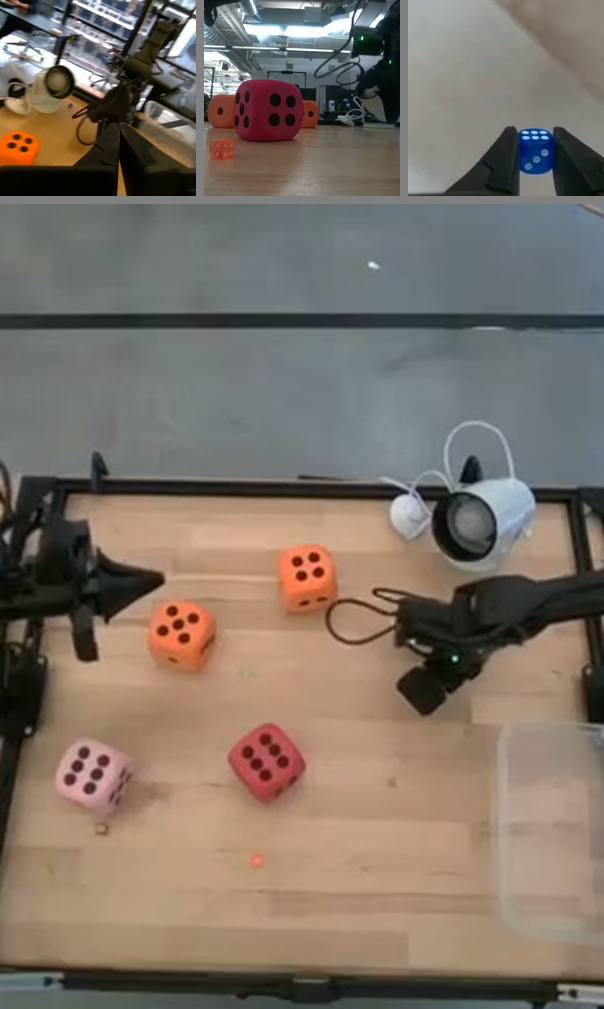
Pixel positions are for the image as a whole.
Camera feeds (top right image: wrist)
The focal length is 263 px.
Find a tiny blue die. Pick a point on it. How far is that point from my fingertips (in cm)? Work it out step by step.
Where the fingertips would meet: pixel (538, 139), depth ~ 10.9 cm
Tiny blue die: pixel (535, 151), depth ~ 10.1 cm
Ahead = object depth - fingertip depth = 10.1 - 10.9 = -0.8 cm
Right of the fingertips ~ -0.2 cm
Down from the fingertips ~ 0.3 cm
Distance = sqrt(ahead**2 + right**2 + down**2) = sqrt((-0.8)**2 + (-0.2)**2 + 0.3**2) = 0.9 cm
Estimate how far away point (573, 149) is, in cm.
8.4
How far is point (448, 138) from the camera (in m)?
0.136
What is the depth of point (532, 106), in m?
0.129
